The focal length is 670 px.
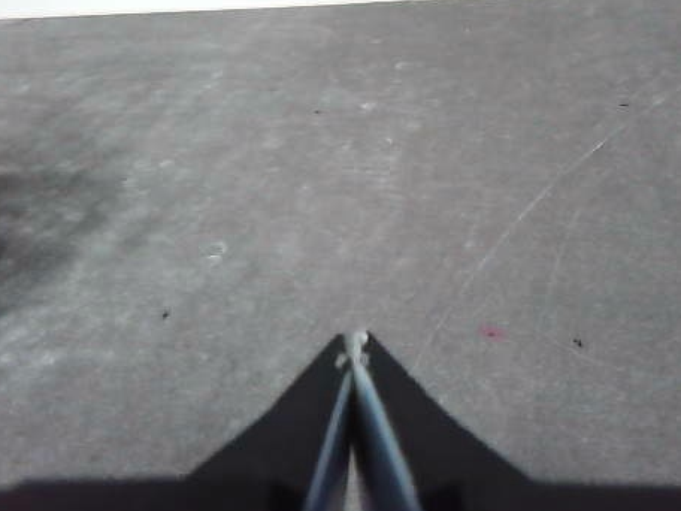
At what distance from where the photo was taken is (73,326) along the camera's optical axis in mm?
337

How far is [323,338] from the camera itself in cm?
31.2

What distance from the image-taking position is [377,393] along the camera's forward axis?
0.102 metres

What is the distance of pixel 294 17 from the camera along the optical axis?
2.343 feet

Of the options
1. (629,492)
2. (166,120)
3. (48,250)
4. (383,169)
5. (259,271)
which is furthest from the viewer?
(166,120)

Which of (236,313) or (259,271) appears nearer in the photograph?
(236,313)

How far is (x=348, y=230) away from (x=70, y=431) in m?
0.172

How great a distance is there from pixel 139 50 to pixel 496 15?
0.358m

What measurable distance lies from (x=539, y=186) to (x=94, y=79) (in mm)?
425

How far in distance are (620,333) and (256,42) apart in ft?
1.599

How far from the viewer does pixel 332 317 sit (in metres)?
0.322

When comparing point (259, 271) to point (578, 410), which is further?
point (259, 271)

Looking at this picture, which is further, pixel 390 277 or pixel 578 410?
pixel 390 277

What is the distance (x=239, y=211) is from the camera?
16.05 inches

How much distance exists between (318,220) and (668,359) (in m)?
0.196

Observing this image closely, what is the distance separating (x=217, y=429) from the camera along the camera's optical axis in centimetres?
27.6

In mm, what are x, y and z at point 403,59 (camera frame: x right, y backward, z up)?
(56, -582, 173)

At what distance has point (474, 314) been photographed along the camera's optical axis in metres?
0.312

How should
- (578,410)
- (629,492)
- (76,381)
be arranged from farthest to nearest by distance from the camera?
(76,381), (578,410), (629,492)

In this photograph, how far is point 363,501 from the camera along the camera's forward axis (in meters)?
0.129

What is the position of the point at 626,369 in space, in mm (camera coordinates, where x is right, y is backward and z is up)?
(117, -276, -47)

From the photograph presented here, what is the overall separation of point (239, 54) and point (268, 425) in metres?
0.590

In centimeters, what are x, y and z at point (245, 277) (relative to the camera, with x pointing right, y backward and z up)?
(-5.0, -35.5, -1.1)
